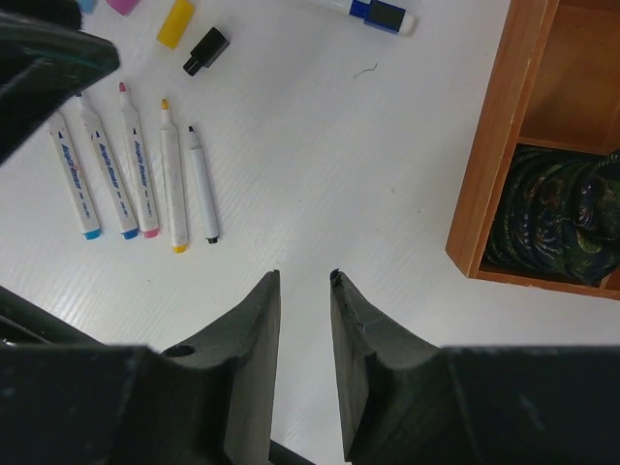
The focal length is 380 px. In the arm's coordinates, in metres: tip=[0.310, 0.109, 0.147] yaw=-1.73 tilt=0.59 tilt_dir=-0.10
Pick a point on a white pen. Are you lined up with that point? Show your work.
White pen: at (203, 186)
Where the gripper would land: (314, 200)
Offset right in the picture ≈ -0.081 m
Offset up in the picture ≈ 0.011 m
Picture right, in the arm's axes = (cos(yaw), sin(yaw)) = (cos(-1.73), sin(-1.73)) = (-0.159, -0.987)
Picture up, in the arm's axes = (-sin(yaw), cos(yaw)) = (0.987, -0.159)
Move = offset right × picture right + offset up × picture up = -0.081 × (-0.159, -0.987) + 0.011 × (0.987, -0.159) = (0.024, 0.078) m
Target = tip + move = (0.310, 0.109) + (0.024, 0.078) = (0.334, 0.187) m
Length of the move = √(0.024² + 0.078²) = 0.082 m
Lined up (within 0.02 m)? 0.082 ≥ 0.02, so no
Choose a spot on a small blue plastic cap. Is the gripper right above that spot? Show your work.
Small blue plastic cap: at (130, 234)
Where the gripper would land: (314, 200)
Offset right in the picture ≈ -0.141 m
Offset up in the picture ≈ -0.026 m
Picture right, in the arm's axes = (cos(yaw), sin(yaw)) = (cos(-1.73), sin(-1.73)) = (-0.159, -0.987)
Picture up, in the arm's axes = (-sin(yaw), cos(yaw)) = (0.987, -0.159)
Move = offset right × picture right + offset up × picture up = -0.141 × (-0.159, -0.987) + (-0.026) × (0.987, -0.159) = (-0.003, 0.143) m
Target = tip + move = (0.310, 0.109) + (-0.003, 0.143) = (0.307, 0.252) m
Length of the move = √((-0.003)² + 0.143²) = 0.143 m
Lined up (within 0.02 m)? 0.143 ≥ 0.02, so no
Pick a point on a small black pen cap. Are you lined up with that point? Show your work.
Small black pen cap: at (214, 43)
Where the gripper would land: (314, 200)
Offset right in the picture ≈ -0.064 m
Offset up in the picture ≈ 0.105 m
Picture right, in the arm's axes = (cos(yaw), sin(yaw)) = (cos(-1.73), sin(-1.73)) = (-0.159, -0.987)
Picture up, in the arm's axes = (-sin(yaw), cos(yaw)) = (0.987, -0.159)
Move = offset right × picture right + offset up × picture up = -0.064 × (-0.159, -0.987) + 0.105 × (0.987, -0.159) = (0.114, 0.046) m
Target = tip + move = (0.310, 0.109) + (0.114, 0.046) = (0.424, 0.155) m
Length of the move = √(0.114² + 0.046²) = 0.123 m
Lined up (within 0.02 m)? 0.123 ≥ 0.02, so no
